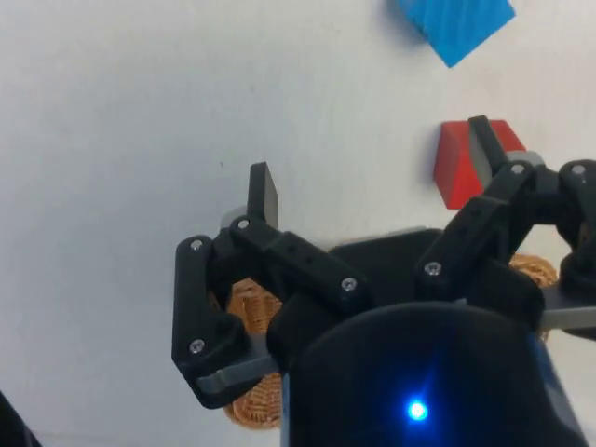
- Please report the distance between the lens and pixel <196, 128>. Report lengths in millimetres. A rough figure will do. Just the number.
= 431
- Along the viewing direction, how far away is the red cube located at <454, 165>? Report lengths in millimetres. A rough figure will do. Just the number.
= 412
- At what distance from the camera does the blue cube located at <456, 23> appear? Report lengths in millimetres. A rough figure will do. Just the number.
= 341
- how far is the blue cube located at <456, 23> from the red cube located at <454, 165> in real life
Report lengths in millimetres. A rough figure will do. Just the number.
= 106
- Please report the distance between the lens and pixel <418, 86>. Report lengths in millimetres. A rough figure will do. Just the number.
= 418
- Out of pixel <227, 120> and pixel <93, 402>, which is closer in?
= pixel <227, 120>
- Say the depth of pixel <380, 124>. Report lengths in millimetres. A rough figure will do. Just the number.
= 436
- Distance of pixel <127, 77> relative to pixel <418, 86>? Report lengths in millimetres. A rough figure will do. Just the number.
= 210
